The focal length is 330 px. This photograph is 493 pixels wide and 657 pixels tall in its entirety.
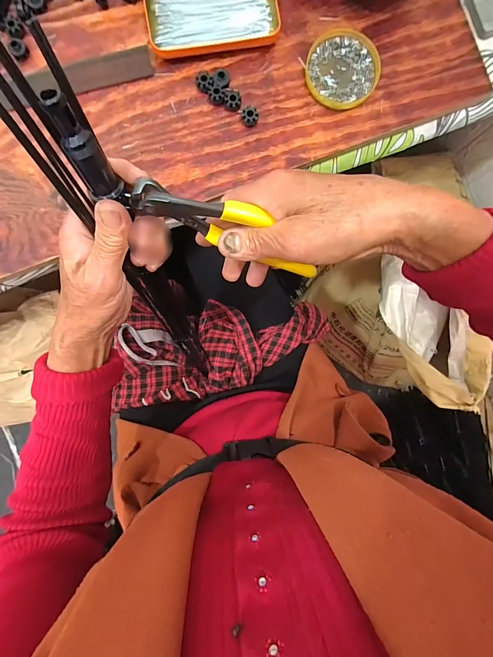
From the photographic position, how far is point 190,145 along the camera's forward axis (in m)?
0.376

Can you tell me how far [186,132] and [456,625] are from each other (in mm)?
446

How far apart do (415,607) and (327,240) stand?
0.586 ft

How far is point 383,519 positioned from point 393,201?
173mm

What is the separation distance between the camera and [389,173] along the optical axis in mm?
649

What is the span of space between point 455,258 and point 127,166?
0.716 ft

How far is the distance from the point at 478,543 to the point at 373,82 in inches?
17.73

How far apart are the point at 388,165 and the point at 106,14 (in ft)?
1.713

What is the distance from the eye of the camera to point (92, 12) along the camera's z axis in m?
0.375

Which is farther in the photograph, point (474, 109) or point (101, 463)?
point (474, 109)

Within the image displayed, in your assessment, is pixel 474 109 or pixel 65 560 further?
pixel 474 109

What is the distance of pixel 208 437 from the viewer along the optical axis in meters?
0.385

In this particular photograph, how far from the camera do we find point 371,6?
15.38 inches

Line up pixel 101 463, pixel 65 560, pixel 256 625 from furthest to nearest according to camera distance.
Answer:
pixel 101 463 > pixel 65 560 > pixel 256 625

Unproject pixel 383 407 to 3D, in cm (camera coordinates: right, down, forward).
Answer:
(47.2, 27.3, 113.3)

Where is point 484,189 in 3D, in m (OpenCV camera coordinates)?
(0.525, -0.307, 0.726)

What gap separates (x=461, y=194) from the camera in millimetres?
721

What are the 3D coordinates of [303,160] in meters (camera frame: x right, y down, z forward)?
(0.067, -0.197, 0.387)

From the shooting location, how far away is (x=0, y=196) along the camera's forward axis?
0.366 m

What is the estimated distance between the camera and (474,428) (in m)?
0.895

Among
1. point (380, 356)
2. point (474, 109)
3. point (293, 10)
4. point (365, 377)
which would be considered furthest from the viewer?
point (365, 377)

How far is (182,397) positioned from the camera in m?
0.506

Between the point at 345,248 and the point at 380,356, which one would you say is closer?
the point at 345,248
